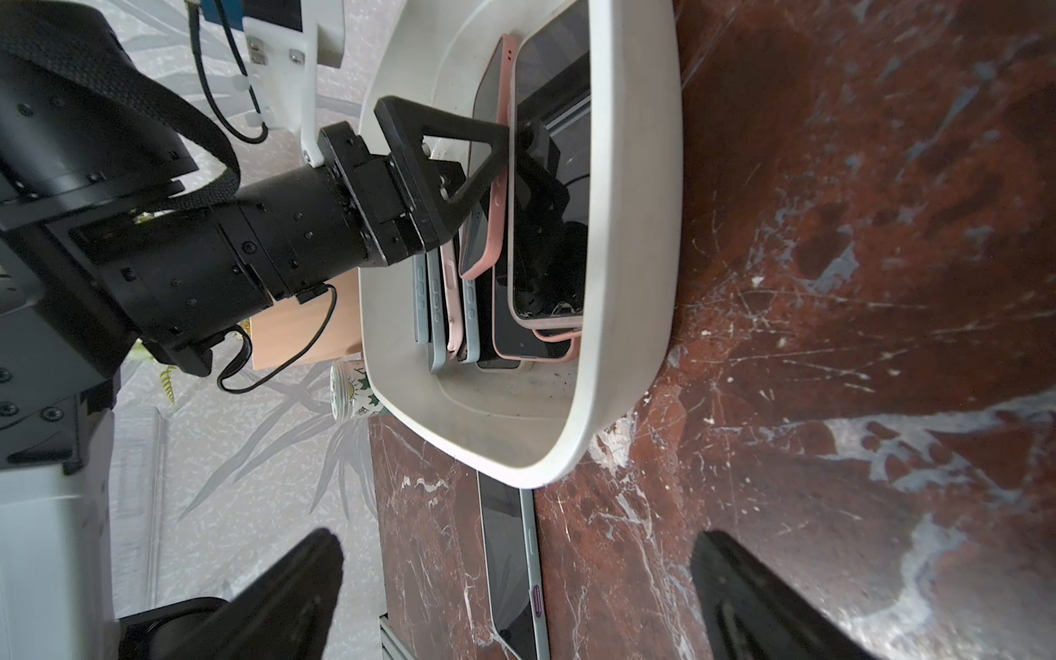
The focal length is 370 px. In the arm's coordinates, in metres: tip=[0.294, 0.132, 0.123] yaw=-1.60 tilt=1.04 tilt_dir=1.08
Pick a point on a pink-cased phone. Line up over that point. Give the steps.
Pink-cased phone: at (504, 106)
Spot straight below the gripper: (748, 448)
Error right in the picture ≈ -0.121 m
Error up in the picture ≈ 0.167 m
Picture right, in the arm's axes = (cos(yaw), sin(yaw)) = (cos(-1.60), sin(-1.60)) = (-0.029, -1.000)
Picture up, in the arm's axes = (-sin(yaw), cos(yaw)) = (1.000, -0.029)
Move = error right × picture right + error up × picture up = -0.121 × (-0.029, -1.000) + 0.167 × (1.000, -0.029) = (0.171, 0.116) m
New position = tip + move = (0.294, 0.132) + (0.171, 0.116) = (0.465, 0.248) m
Length of the move = √(0.171² + 0.116²) = 0.207 m
Lined up already (within 0.02 m)? 0.207 ≥ 0.02, so no
